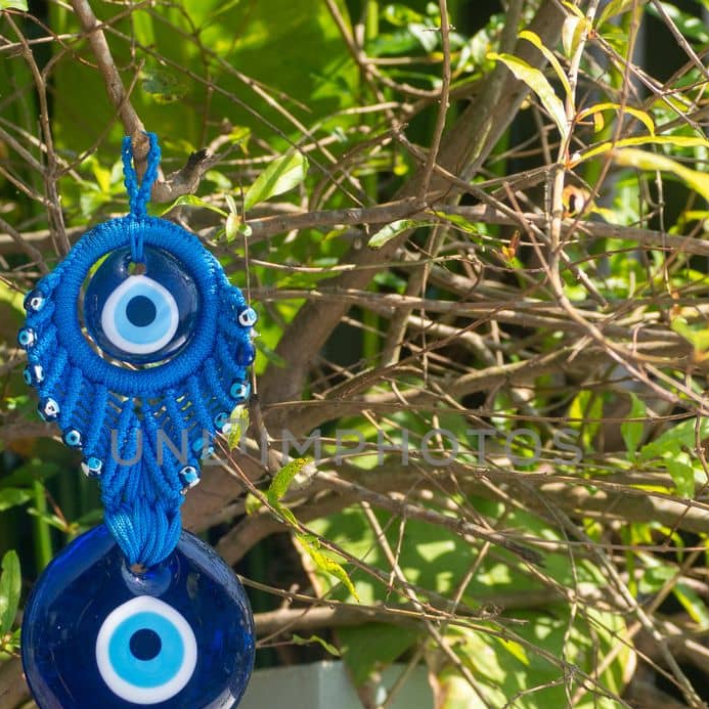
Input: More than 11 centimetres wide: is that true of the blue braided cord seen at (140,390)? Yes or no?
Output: no
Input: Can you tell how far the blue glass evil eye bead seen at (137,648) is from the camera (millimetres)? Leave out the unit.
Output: 733
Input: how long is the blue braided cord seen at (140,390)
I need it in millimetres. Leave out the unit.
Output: 135
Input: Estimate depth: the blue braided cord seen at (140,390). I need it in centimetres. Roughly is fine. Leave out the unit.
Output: 74
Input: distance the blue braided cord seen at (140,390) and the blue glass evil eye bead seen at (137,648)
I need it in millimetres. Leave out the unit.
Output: 84
